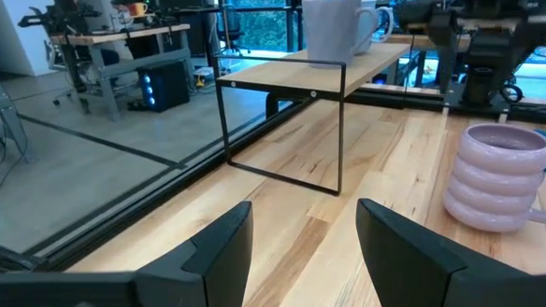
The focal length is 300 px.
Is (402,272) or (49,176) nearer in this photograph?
(402,272)

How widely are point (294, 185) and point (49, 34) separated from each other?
3.85m

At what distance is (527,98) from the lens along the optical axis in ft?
2.27

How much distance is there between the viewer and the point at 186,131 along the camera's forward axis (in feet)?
9.59

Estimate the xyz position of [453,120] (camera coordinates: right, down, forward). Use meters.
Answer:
(0.387, -0.070, 0.644)

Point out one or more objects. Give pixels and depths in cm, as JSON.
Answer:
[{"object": "lilac mug", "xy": [496, 177], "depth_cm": 30.7}]

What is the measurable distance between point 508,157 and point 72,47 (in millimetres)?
3878

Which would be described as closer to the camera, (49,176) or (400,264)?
(400,264)

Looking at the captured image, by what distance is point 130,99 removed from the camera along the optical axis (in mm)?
3583

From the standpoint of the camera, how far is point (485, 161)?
0.31m

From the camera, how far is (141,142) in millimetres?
2752

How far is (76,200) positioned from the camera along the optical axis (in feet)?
6.49

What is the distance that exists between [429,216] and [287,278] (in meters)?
0.20

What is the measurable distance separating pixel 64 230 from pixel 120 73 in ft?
6.52

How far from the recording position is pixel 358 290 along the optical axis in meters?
0.29

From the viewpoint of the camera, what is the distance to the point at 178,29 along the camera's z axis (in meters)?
3.52

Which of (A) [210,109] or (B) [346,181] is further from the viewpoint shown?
(A) [210,109]

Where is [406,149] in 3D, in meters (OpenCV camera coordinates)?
(0.238, -0.007, 0.538)
